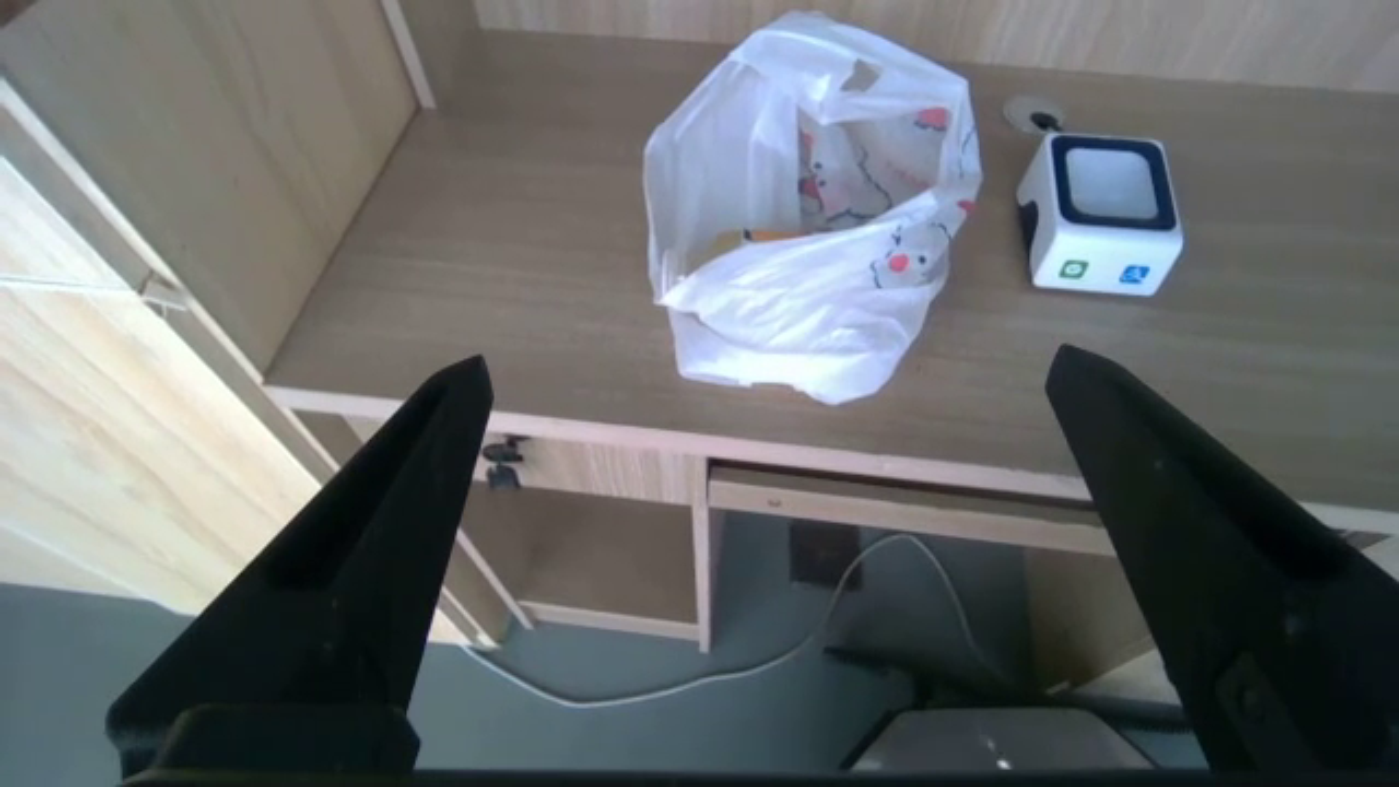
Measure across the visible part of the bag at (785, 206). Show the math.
Actual size ≈ 23.9 cm
Endpoints: (646, 158), (947, 264)
Size in the image = √((947 − 646)² + (264 − 158)²) = 319 px
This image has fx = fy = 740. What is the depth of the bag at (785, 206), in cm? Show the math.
Depth = focal length × actual size / size in the image = 740 × 23.9 / 319 = 55.4 cm
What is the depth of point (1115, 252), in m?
0.519
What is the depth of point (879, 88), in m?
0.572
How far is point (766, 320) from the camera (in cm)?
46.7
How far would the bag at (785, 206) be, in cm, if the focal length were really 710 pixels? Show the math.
Depth = focal length × actual size / size in the image = 710 × 23.9 / 319 = 53.2 cm
